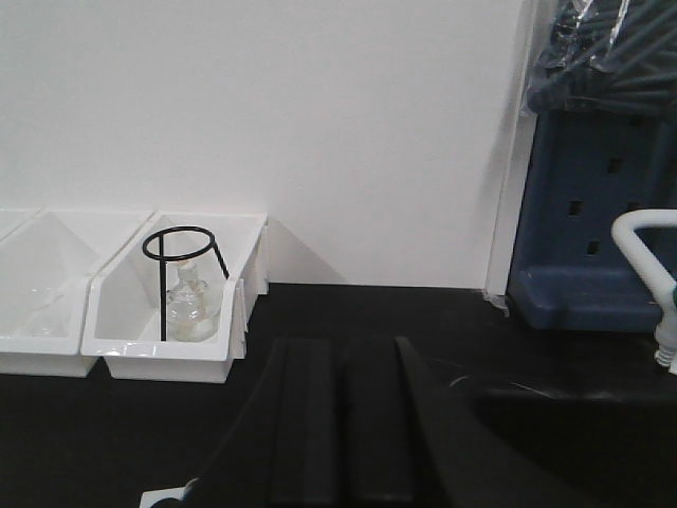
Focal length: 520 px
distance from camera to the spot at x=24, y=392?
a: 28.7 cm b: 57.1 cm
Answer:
b
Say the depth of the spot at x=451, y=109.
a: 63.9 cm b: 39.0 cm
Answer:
a
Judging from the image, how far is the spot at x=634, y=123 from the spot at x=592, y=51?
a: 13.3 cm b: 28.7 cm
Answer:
a
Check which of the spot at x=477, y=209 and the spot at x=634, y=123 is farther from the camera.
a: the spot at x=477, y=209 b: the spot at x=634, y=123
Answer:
a
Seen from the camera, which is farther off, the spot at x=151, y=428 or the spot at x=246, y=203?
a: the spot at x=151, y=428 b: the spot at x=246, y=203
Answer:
b
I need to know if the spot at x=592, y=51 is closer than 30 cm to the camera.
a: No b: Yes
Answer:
a
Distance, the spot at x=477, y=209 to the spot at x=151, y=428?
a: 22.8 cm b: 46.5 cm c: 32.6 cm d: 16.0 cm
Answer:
b
